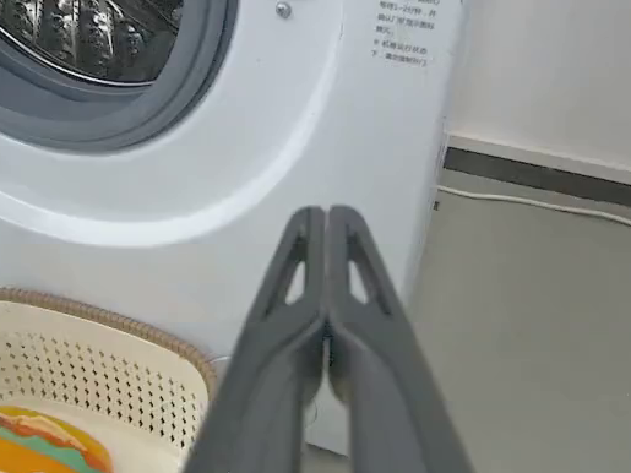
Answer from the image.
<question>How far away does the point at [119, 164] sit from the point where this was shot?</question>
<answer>Around 45.9 cm.</answer>
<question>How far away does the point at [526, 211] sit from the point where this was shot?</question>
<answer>Around 91.8 cm.</answer>
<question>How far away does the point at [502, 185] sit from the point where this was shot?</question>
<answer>Around 95.3 cm.</answer>
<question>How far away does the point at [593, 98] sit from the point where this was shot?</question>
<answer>Around 83.2 cm.</answer>
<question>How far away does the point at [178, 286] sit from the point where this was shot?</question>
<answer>Around 50.0 cm.</answer>
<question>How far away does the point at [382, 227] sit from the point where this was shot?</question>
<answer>Around 38.9 cm.</answer>
